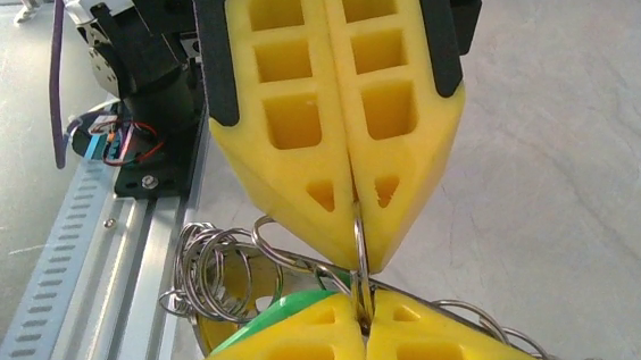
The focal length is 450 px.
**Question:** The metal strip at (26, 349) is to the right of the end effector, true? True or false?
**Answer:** False.

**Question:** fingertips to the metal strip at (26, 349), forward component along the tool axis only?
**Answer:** 16.0 centimetres.

